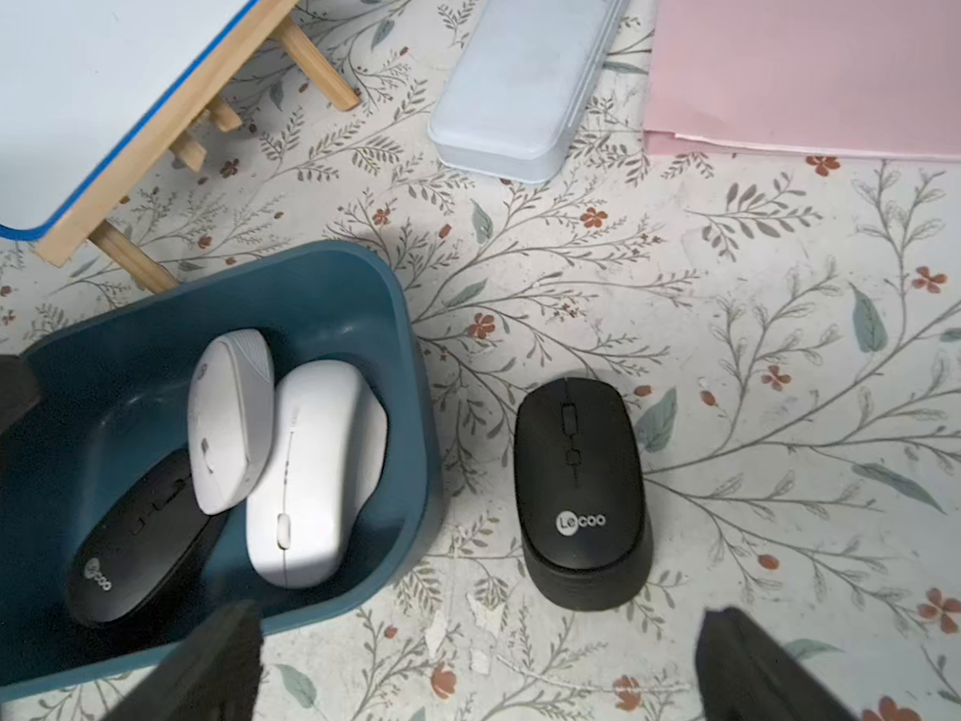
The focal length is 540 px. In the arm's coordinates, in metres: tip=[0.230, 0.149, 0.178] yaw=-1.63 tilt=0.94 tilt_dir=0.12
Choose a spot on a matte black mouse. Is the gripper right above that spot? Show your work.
Matte black mouse: pixel (138, 539)
Where the gripper would land: (577, 621)
Error right in the picture ≈ -0.219 m
Error up in the picture ≈ 0.034 m
Picture right, in the arm's axes = (cos(yaw), sin(yaw)) = (cos(-1.63), sin(-1.63)) = (-0.059, -0.998)
Picture up, in the arm's axes = (-sin(yaw), cos(yaw)) = (0.998, -0.059)
Move = error right × picture right + error up × picture up = -0.219 × (-0.059, -0.998) + 0.034 × (0.998, -0.059) = (0.047, 0.217) m
Target = tip + move = (0.230, 0.149) + (0.047, 0.217) = (0.277, 0.366) m
Length of the move = √(0.047² + 0.217²) = 0.222 m
Lined up (within 0.02 m)? 0.222 ≥ 0.02, so no
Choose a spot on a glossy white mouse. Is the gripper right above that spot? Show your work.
Glossy white mouse: pixel (312, 473)
Where the gripper would land: (577, 621)
Error right in the picture ≈ -0.122 m
Error up in the picture ≈ 0.061 m
Picture right, in the arm's axes = (cos(yaw), sin(yaw)) = (cos(-1.63), sin(-1.63)) = (-0.059, -0.998)
Picture up, in the arm's axes = (-sin(yaw), cos(yaw)) = (0.998, -0.059)
Move = error right × picture right + error up × picture up = -0.122 × (-0.059, -0.998) + 0.061 × (0.998, -0.059) = (0.068, 0.118) m
Target = tip + move = (0.230, 0.149) + (0.068, 0.118) = (0.298, 0.267) m
Length of the move = √(0.068² + 0.118²) = 0.136 m
Lined up (within 0.02 m)? 0.136 ≥ 0.02, so no
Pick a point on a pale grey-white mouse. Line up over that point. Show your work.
Pale grey-white mouse: pixel (230, 423)
Where the gripper would land: (577, 621)
Error right in the picture ≈ -0.158 m
Error up in the picture ≈ 0.081 m
Picture right, in the arm's axes = (cos(yaw), sin(yaw)) = (cos(-1.63), sin(-1.63)) = (-0.059, -0.998)
Picture up, in the arm's axes = (-sin(yaw), cos(yaw)) = (0.998, -0.059)
Move = error right × picture right + error up × picture up = -0.158 × (-0.059, -0.998) + 0.081 × (0.998, -0.059) = (0.090, 0.153) m
Target = tip + move = (0.230, 0.149) + (0.090, 0.153) = (0.320, 0.302) m
Length of the move = √(0.090² + 0.153²) = 0.178 m
Already lined up (within 0.02 m)? 0.178 ≥ 0.02, so no
